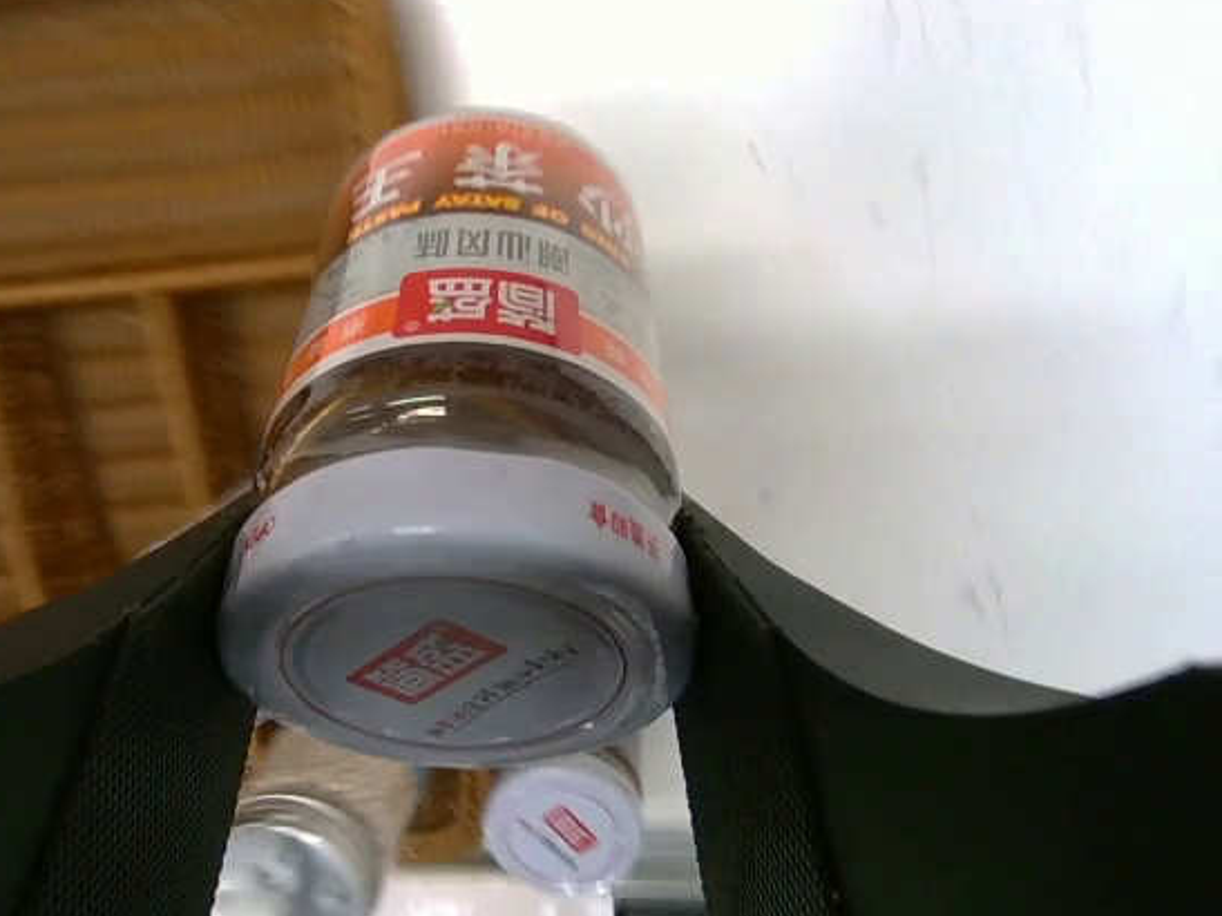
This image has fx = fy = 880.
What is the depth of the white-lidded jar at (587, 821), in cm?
34.9
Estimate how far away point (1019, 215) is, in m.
0.337
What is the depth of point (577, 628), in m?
0.106
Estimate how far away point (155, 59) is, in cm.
35.8
